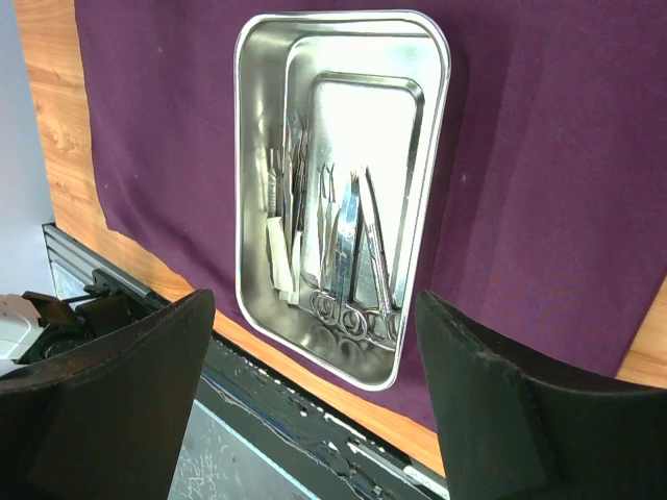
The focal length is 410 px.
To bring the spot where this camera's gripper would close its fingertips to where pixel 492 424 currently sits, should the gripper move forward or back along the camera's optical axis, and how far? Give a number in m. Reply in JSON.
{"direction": "back", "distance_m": 0.069}

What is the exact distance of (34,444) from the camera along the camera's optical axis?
0.06m

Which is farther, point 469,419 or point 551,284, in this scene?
point 551,284

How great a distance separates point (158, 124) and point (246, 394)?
0.32 m

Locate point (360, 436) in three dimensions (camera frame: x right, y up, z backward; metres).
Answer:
(0.028, -0.176, -0.376)

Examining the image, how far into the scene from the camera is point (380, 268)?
0.994 feet

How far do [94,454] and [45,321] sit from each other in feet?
1.66

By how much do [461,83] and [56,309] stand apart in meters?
0.54

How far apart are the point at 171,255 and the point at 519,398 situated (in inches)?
17.75

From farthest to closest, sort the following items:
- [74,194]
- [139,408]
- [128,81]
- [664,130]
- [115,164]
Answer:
1. [74,194]
2. [115,164]
3. [128,81]
4. [664,130]
5. [139,408]

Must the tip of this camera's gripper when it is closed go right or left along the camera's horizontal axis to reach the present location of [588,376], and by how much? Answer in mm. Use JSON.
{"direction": "right", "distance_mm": 54}

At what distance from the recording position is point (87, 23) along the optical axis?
0.46 m

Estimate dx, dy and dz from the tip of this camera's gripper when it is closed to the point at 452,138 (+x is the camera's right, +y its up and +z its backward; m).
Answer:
(0.078, 0.083, -0.087)

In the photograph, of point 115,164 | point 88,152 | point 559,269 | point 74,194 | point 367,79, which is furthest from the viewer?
point 74,194

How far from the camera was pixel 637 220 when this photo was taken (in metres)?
0.20

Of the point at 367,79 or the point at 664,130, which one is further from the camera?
the point at 367,79

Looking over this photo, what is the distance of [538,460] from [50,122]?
75.7cm

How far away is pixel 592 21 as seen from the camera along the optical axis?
0.629ft

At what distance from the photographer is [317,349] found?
12.93 inches

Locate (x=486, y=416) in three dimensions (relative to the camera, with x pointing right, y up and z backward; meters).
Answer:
(0.032, -0.035, -0.083)

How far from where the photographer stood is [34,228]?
753 millimetres

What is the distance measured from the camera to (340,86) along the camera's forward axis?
28.6 centimetres

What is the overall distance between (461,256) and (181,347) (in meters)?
0.20

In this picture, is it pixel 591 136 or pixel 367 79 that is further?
pixel 367 79

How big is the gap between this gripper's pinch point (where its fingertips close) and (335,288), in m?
0.19

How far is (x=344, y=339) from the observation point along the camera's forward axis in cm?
34.0

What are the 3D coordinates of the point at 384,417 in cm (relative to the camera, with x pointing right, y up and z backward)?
(4.6, -14.7, -35.0)
